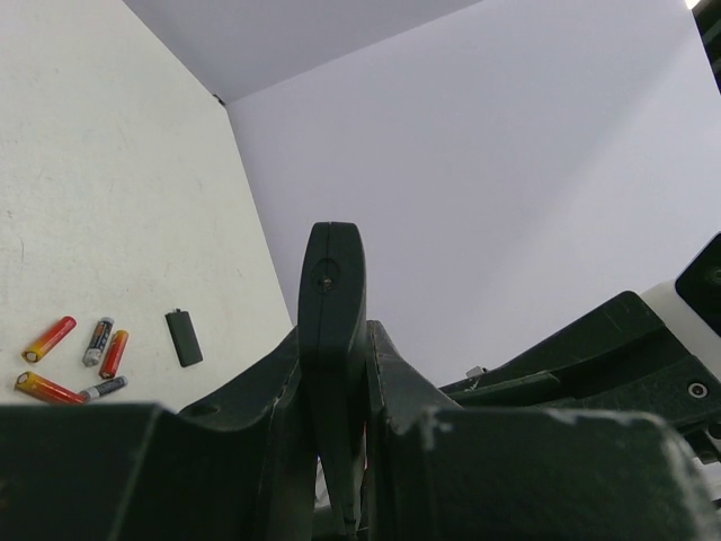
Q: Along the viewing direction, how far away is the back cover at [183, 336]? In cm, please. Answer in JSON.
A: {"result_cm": 45.1}
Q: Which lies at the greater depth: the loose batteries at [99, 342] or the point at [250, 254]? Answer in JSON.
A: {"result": "point at [250, 254]"}
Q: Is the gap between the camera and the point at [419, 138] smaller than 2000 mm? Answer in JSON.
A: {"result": true}
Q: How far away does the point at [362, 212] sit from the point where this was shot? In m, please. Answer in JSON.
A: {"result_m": 0.874}
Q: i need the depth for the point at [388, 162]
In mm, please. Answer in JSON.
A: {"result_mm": 879}
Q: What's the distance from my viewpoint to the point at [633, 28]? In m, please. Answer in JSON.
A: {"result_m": 0.845}
